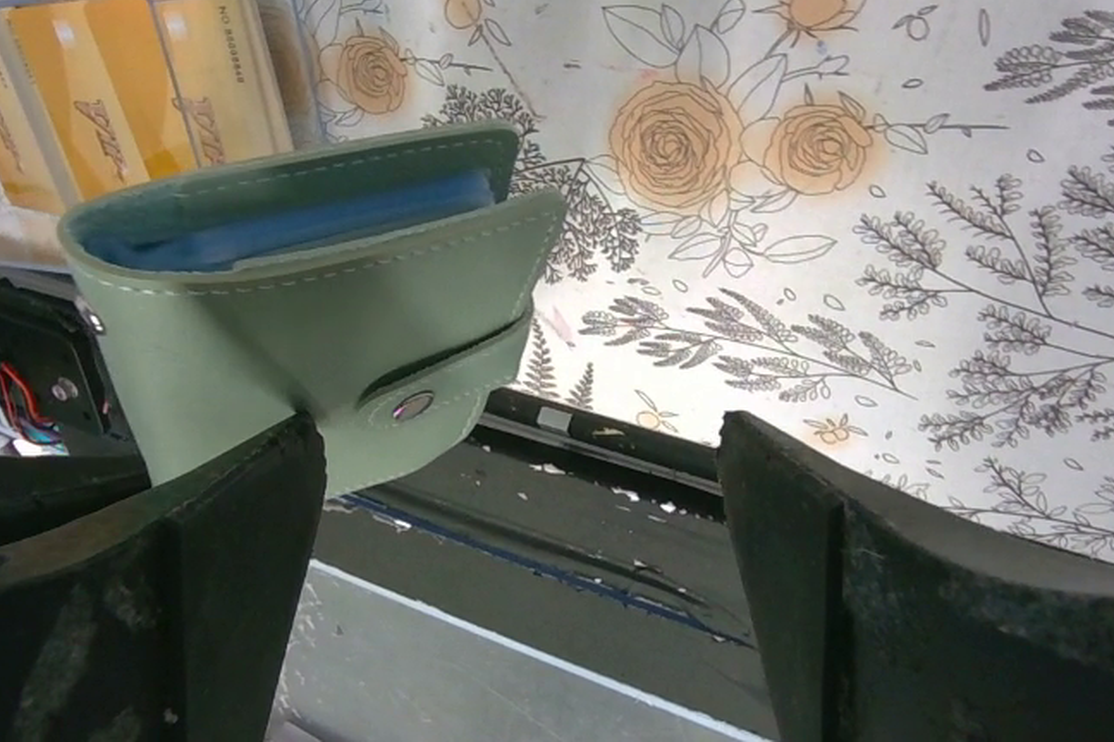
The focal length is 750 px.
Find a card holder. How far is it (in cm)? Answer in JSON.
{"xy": [303, 322], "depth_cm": 12.1}
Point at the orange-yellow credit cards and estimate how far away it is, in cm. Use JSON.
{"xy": [122, 78], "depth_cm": 27.4}
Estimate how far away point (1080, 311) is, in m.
0.203
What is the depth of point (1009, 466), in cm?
23.2
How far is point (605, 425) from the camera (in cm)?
29.2
